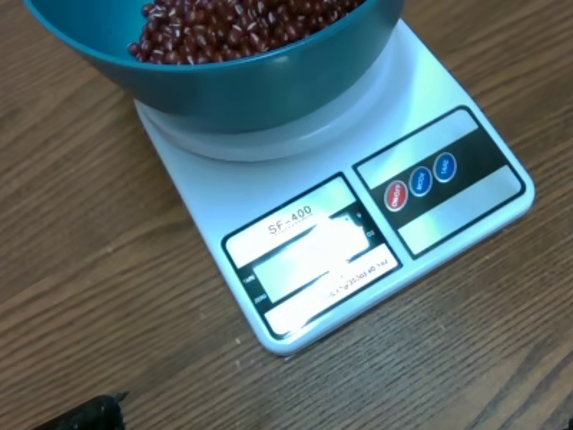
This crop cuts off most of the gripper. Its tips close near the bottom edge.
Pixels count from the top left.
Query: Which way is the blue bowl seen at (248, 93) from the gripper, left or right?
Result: left
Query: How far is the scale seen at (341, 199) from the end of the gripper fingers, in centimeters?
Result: 14.5
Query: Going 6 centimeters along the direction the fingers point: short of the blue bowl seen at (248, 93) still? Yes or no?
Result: Yes
